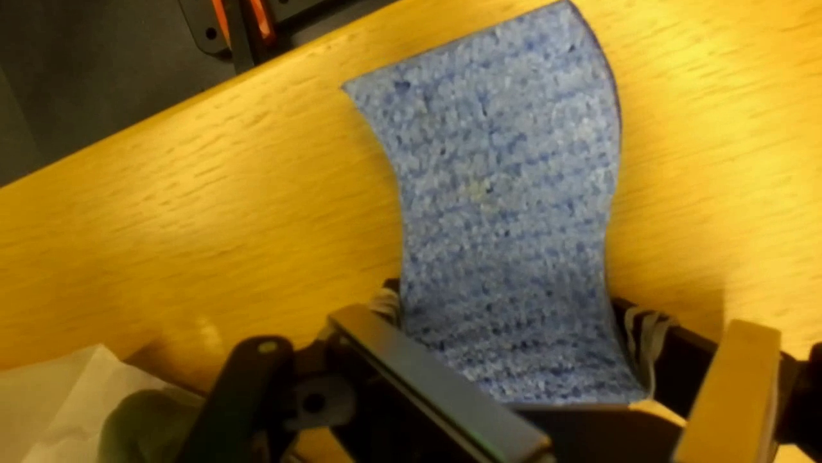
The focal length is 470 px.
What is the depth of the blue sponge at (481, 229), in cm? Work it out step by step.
True size: about 6.1 cm
Edges: (403, 249), (613, 197)
Apparent size = sqrt((613 - 403)^2 + (249 - 197)^2) = 216 px
Depth = focal length * true size / apparent size = 470 * 6.1 / 216 = 13.3 cm
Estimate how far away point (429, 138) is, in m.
0.131
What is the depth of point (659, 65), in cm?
14.1
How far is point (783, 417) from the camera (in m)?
0.115
